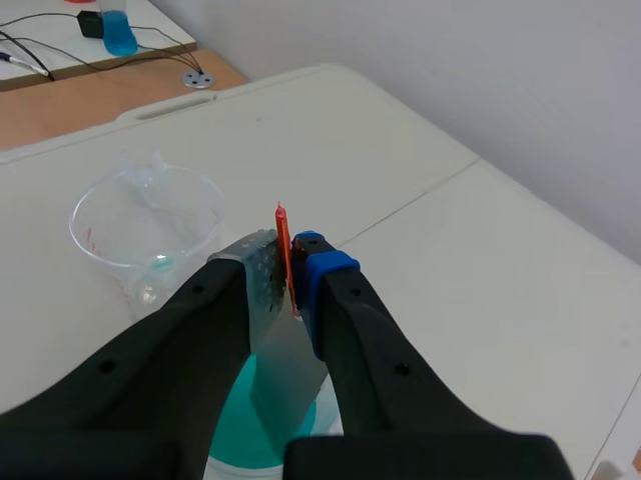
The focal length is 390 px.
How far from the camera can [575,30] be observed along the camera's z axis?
17.03 inches

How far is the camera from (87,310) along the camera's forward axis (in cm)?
29.3

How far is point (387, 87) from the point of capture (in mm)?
654

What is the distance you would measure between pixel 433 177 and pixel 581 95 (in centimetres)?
20.0

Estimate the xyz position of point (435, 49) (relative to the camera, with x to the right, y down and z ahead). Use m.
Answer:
(0.157, -0.273, 0.562)

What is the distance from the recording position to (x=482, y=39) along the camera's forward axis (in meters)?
0.509

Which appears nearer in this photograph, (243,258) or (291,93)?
(243,258)

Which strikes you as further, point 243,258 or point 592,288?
point 592,288

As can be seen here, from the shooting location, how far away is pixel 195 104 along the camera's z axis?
0.496m

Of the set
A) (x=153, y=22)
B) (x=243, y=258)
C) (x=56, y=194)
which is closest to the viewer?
(x=243, y=258)

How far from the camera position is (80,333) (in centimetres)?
28.1

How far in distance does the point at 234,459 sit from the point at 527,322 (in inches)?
10.85

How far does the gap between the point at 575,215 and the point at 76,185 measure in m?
0.593

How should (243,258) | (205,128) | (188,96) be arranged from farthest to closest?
(188,96) > (205,128) > (243,258)

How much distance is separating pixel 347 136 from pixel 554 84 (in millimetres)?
260

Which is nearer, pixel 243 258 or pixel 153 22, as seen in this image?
pixel 243 258

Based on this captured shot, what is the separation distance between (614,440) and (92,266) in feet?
1.425

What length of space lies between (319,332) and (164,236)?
242 mm

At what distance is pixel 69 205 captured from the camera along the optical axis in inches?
13.81

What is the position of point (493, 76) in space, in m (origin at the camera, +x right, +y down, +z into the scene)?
(0.224, -0.217, 0.521)

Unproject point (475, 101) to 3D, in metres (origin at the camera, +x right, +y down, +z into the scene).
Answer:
(0.212, -0.194, 0.555)

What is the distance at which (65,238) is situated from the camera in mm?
330

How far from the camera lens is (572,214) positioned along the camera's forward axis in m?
0.525
